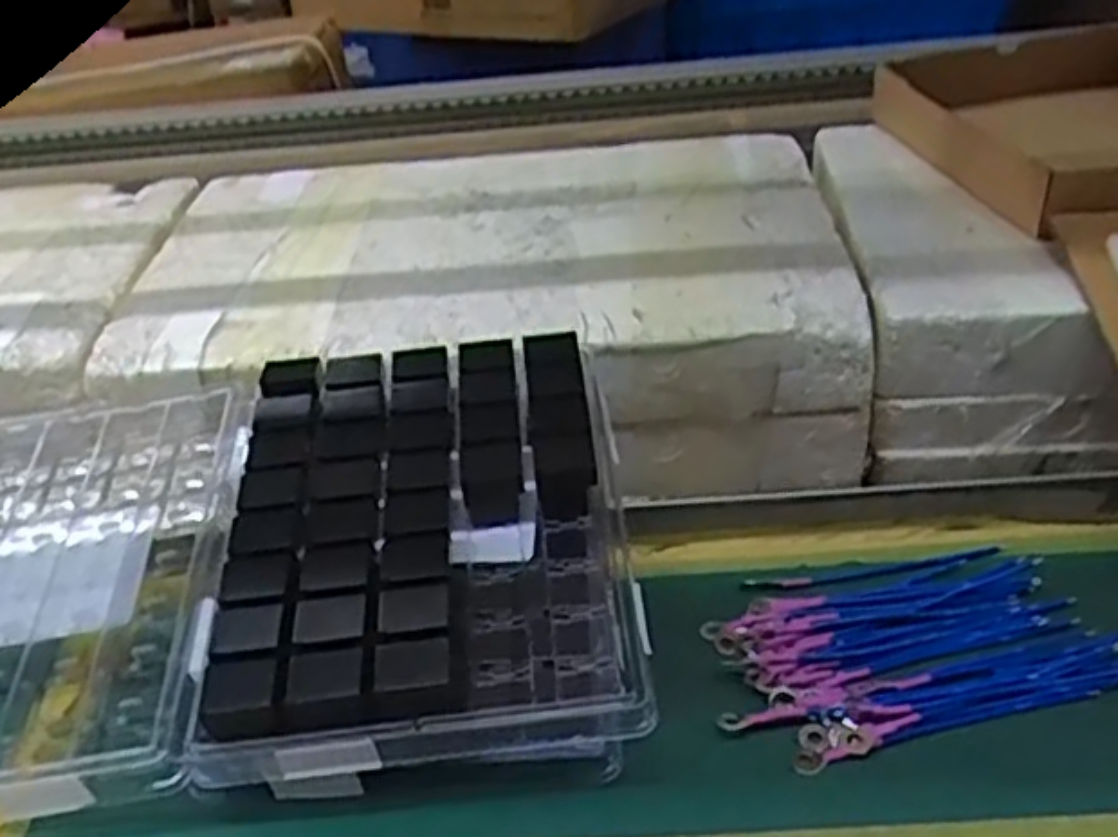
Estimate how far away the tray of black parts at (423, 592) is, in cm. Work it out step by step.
Edge pixels: (189, 722), (656, 722)
Physical size ≈ 20.0 cm
Apparent size = 656 - 189 = 467 px
Focal length ≈ 1050 px
Distance from the camera = focal length * physical size / apparent size = 1050 * 20.0 / 467 = 45.0 cm
